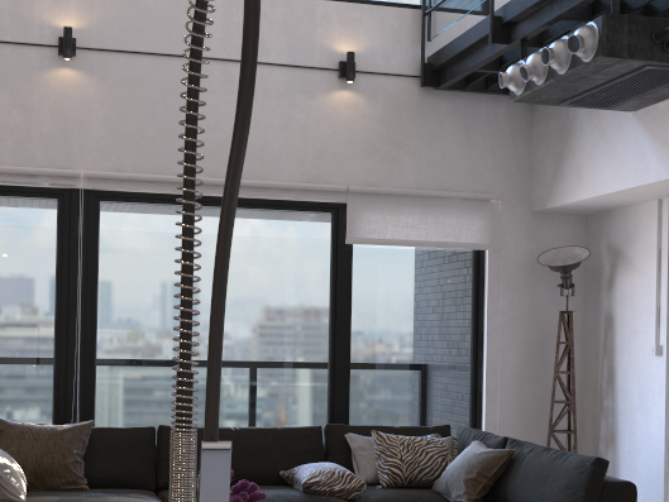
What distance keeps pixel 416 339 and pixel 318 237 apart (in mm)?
918

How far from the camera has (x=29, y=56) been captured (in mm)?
6583

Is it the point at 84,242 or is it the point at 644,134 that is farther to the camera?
the point at 84,242

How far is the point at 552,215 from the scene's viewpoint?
7.40 metres

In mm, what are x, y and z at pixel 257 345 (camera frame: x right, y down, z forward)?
(-477, 587, 6904)

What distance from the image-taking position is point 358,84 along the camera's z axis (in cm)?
711

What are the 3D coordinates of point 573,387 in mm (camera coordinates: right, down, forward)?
(1498, 857, 7014)

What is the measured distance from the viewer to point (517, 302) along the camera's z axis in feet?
23.9

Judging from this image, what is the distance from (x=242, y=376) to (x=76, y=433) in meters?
1.26

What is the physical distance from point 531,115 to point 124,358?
3.05 meters

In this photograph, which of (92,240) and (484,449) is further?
(92,240)

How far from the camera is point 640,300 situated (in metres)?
6.75

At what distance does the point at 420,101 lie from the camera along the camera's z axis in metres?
7.22

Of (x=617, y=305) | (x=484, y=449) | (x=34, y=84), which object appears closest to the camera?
(x=484, y=449)

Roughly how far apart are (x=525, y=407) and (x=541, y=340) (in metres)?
0.45

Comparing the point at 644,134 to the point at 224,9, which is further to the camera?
the point at 224,9

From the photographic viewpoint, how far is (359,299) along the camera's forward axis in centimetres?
710

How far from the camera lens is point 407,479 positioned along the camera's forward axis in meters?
6.07

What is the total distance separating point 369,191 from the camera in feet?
23.1

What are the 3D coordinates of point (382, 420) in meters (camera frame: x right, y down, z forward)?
(0.31, 1.08, 7.08)

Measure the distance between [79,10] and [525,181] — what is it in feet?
9.80

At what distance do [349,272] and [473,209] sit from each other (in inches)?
35.8

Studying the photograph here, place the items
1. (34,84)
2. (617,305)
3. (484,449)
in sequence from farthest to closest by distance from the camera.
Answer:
(617,305)
(34,84)
(484,449)
